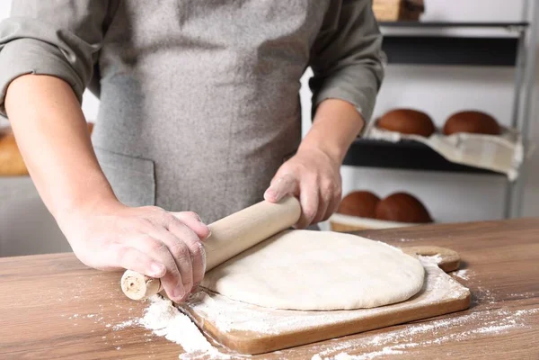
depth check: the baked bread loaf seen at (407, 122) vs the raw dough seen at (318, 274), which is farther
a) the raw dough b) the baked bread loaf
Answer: b)
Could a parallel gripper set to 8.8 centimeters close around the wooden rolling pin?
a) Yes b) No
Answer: a)
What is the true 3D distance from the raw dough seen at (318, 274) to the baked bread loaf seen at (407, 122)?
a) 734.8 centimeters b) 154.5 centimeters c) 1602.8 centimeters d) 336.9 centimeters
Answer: b)
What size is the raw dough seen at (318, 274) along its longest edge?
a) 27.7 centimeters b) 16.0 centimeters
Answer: a)
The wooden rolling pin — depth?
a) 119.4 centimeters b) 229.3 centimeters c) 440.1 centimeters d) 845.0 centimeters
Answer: a)
